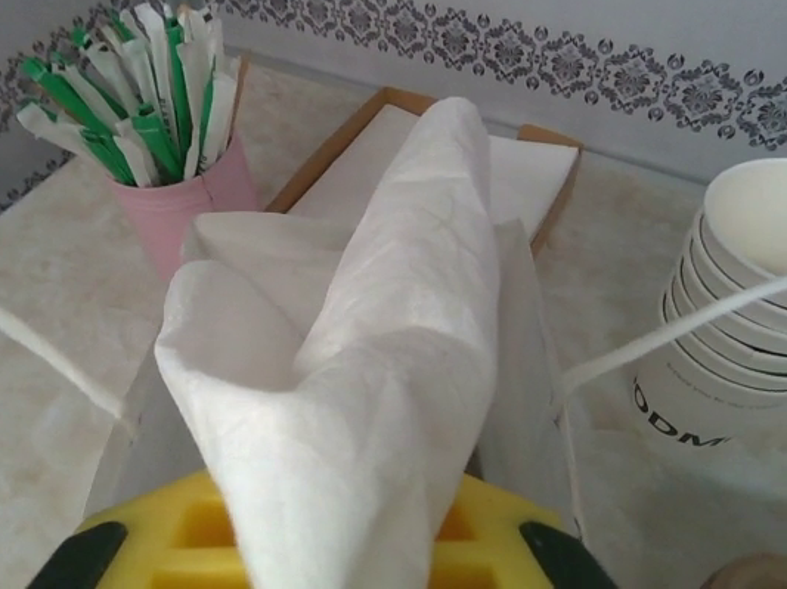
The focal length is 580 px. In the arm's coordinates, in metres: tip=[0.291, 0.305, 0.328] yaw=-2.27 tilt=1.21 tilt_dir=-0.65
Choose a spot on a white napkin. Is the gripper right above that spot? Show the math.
White napkin: pixel (359, 325)
Spot straight below the gripper: below the image
Offset right in the image ≈ 0.008 m
Offset up in the image ≈ 0.011 m
Image right, in the arm's axes = (cos(yaw), sin(yaw)) = (cos(-2.27), sin(-2.27)) = (-0.644, -0.765)
Image up, in the arm's axes = (-sin(yaw), cos(yaw)) = (0.765, -0.644)
Move = offset right × image right + offset up × image up = 0.008 × (-0.644, -0.765) + 0.011 × (0.765, -0.644) = (0.003, -0.013) m
Goal = tip + move = (0.291, 0.305) + (0.003, -0.013) = (0.294, 0.292) m
Length of the move = √(0.003² + (-0.013)²) = 0.013 m
Lined up (within 0.02 m)? 0.013 < 0.02, so yes
